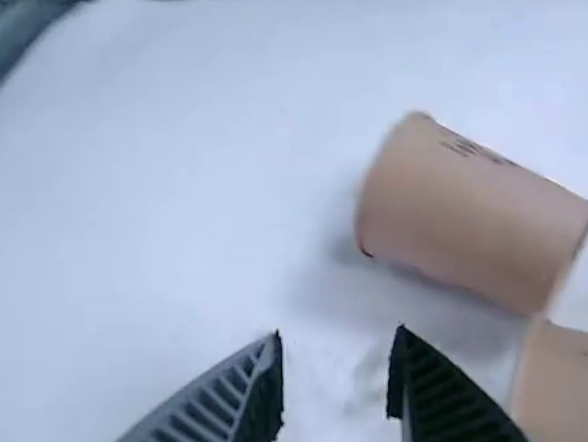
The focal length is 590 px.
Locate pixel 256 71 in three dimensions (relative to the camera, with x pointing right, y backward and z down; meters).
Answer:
(-0.025, -0.409, -0.102)

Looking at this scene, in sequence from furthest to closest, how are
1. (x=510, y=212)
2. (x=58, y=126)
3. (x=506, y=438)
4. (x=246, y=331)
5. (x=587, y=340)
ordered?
(x=58, y=126) > (x=246, y=331) > (x=510, y=212) > (x=587, y=340) > (x=506, y=438)

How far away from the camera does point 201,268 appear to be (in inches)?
12.10

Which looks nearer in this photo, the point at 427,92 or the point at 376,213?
the point at 376,213

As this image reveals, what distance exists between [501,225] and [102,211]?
232 mm

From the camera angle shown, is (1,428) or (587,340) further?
(1,428)

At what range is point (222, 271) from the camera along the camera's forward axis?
0.303 meters

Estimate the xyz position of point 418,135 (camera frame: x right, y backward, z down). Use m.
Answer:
(0.051, -0.241, -0.035)

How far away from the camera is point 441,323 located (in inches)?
10.05

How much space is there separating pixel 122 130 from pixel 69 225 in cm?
8.1

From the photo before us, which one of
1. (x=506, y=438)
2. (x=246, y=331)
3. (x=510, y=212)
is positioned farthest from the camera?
(x=246, y=331)

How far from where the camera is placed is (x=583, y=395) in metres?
0.162

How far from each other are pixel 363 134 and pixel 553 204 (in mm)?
143

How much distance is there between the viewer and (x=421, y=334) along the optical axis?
10.01 inches

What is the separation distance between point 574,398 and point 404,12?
1.041ft

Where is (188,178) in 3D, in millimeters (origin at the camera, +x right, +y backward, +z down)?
(-62, -354, -25)

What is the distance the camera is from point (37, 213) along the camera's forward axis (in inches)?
14.44

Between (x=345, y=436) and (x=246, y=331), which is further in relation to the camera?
(x=246, y=331)

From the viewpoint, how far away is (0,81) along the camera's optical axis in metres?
0.482

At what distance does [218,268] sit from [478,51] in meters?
0.212

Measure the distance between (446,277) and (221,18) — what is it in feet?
1.010

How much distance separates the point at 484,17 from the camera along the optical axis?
390 mm

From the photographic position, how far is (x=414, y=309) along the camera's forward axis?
0.263m
